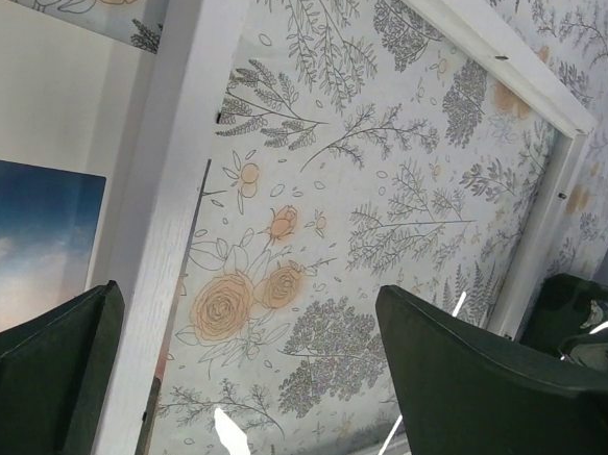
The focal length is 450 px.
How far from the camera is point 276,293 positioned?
25.7cm

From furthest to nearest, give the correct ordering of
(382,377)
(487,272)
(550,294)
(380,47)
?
(550,294) > (487,272) > (382,377) > (380,47)

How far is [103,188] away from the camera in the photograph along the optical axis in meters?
0.17

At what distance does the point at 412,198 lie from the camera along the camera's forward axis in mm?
324

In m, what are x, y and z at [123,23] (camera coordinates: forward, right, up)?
(0.158, -0.066, 0.075)

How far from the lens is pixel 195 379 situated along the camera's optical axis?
0.766ft

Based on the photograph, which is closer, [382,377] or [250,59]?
[250,59]

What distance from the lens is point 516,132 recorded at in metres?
0.41

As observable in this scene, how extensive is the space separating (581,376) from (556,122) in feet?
1.33

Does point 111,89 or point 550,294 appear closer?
point 111,89

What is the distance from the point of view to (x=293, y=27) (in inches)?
8.33

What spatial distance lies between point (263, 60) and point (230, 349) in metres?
0.15

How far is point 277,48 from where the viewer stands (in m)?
0.21

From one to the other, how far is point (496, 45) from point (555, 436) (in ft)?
0.91

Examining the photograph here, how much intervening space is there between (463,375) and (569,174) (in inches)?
17.42

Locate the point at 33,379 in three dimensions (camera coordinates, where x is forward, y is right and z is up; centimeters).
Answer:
(8.3, -5.4, -3.0)

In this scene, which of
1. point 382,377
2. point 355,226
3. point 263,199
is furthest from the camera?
point 382,377

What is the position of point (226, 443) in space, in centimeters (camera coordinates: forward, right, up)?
(26.6, -4.7, -13.1)

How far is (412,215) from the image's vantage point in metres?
0.33

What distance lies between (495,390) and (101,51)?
15.8 cm

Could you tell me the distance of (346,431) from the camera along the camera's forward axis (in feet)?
1.19

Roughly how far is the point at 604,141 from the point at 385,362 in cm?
42.1

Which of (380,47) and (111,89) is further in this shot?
(380,47)
